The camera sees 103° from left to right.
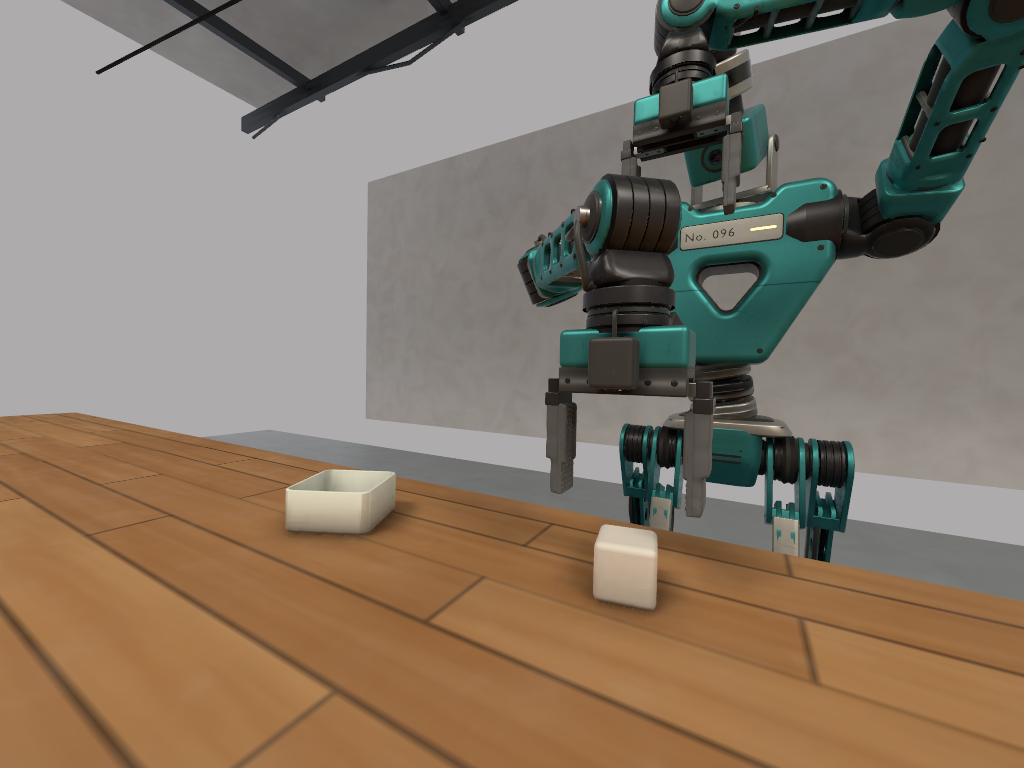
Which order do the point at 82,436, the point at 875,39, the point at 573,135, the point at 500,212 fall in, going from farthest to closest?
the point at 500,212 > the point at 573,135 > the point at 875,39 > the point at 82,436

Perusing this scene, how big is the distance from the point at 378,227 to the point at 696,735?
8244 millimetres

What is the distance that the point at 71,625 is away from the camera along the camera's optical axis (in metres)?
0.264

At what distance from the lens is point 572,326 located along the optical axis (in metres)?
5.609

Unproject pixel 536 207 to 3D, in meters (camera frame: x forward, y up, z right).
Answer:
(5.849, 2.536, 0.352)

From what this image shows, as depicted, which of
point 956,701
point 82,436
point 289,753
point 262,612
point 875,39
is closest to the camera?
point 289,753

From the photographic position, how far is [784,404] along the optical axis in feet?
14.494

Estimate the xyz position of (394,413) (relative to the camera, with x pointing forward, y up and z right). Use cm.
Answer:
(731.4, -53.0, -211.1)

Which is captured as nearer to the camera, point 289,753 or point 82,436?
point 289,753

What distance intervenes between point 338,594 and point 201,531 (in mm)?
218

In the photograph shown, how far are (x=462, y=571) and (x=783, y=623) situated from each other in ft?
0.783

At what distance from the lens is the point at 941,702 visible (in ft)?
0.707

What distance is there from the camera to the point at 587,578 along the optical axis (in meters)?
0.338

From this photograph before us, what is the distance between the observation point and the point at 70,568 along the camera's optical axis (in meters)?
0.337

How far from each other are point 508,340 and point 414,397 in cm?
209.5

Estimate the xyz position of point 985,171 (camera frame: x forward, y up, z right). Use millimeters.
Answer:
(3645, 1903, 4240)

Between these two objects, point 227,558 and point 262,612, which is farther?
point 227,558

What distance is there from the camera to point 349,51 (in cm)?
443.8

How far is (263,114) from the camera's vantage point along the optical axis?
4.949 meters

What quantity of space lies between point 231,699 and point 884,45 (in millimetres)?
6350

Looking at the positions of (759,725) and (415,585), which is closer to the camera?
(759,725)

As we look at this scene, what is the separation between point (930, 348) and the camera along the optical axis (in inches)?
151.23

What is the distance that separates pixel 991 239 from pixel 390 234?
7547mm
